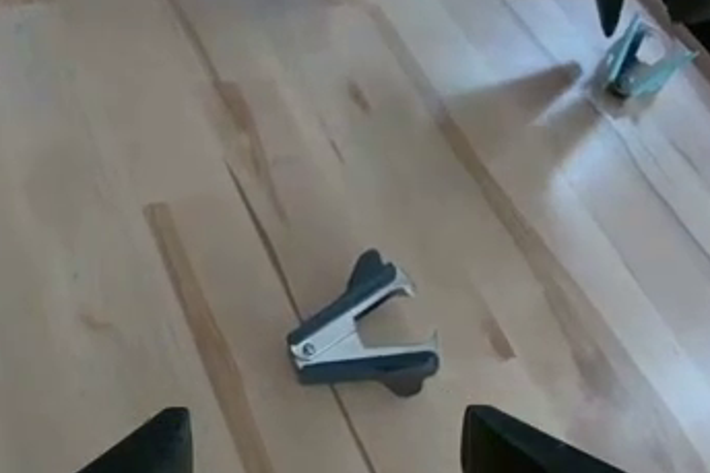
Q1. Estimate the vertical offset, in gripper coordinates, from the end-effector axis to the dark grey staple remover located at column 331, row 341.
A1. Down: 37 mm

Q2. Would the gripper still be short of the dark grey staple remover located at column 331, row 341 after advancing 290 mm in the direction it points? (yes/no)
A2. No

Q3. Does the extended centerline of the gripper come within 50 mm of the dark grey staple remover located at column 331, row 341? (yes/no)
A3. Yes

